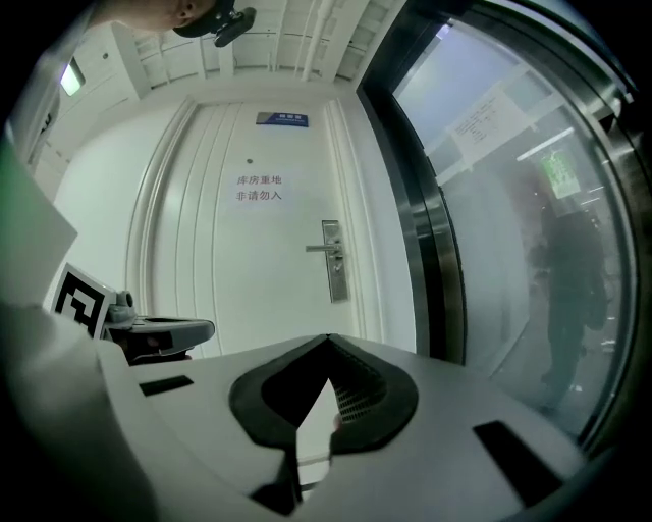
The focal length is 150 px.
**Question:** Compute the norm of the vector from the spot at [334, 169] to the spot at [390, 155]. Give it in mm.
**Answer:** 342 millimeters

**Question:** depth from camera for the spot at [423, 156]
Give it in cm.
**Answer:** 63 centimeters

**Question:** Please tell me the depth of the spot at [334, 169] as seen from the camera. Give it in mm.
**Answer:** 678 millimeters

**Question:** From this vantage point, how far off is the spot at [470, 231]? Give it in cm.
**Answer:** 48 centimeters

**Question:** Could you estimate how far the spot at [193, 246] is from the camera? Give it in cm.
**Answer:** 47 centimeters

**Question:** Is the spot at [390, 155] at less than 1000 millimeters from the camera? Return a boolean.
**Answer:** true

